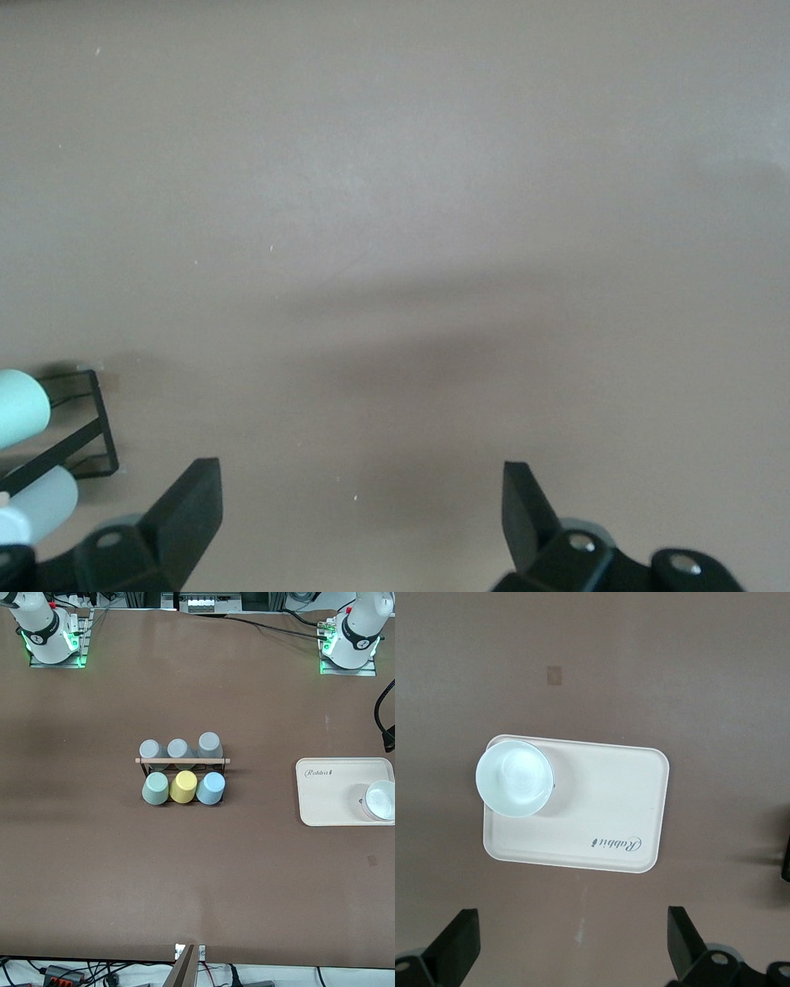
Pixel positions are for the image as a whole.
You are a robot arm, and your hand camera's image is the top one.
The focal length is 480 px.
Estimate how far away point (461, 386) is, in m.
0.580
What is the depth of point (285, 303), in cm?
55.7
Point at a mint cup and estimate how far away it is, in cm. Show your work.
Position in the image: (20, 407)
Endpoints: (25, 372), (25, 439)
Span in the image = 439 - 372 = 67 px
Physical span: about 6.5 cm
Depth = focal length * physical span / span in the image = 480 * 6.5 / 67 = 46.6 cm
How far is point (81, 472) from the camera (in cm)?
57.4
